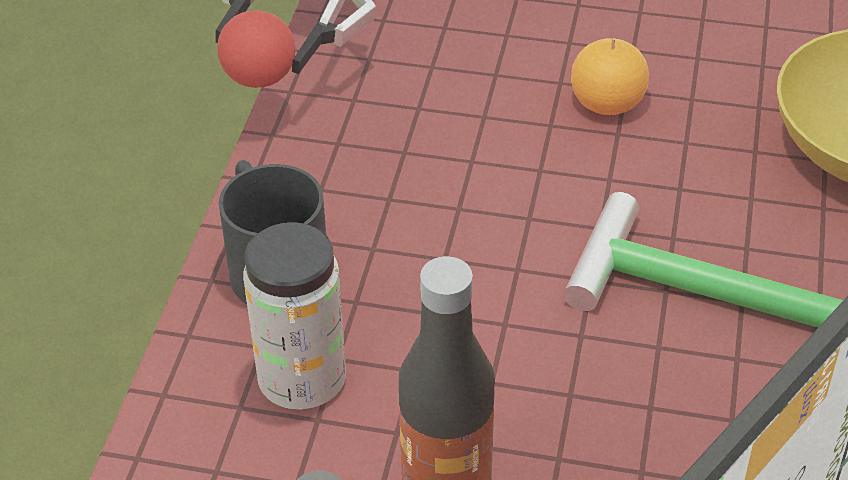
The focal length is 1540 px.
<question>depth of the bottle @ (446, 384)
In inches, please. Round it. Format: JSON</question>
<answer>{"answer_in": 36}</answer>
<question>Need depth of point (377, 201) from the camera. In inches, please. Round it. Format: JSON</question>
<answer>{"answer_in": 50}</answer>
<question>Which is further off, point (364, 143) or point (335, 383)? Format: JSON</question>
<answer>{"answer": "point (364, 143)"}</answer>
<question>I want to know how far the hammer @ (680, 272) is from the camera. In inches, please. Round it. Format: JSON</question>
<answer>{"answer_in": 46}</answer>
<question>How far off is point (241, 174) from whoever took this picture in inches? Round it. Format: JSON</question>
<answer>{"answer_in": 46}</answer>
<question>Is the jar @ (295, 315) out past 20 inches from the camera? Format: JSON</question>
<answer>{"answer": true}</answer>
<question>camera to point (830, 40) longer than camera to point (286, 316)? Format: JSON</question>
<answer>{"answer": true}</answer>
